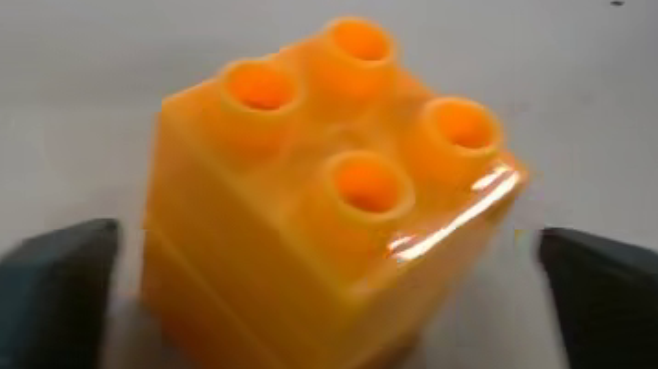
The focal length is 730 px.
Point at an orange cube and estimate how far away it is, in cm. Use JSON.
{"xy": [326, 191], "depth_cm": 7.2}
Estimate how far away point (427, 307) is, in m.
0.09
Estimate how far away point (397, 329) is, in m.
0.09
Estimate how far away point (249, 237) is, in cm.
7.9
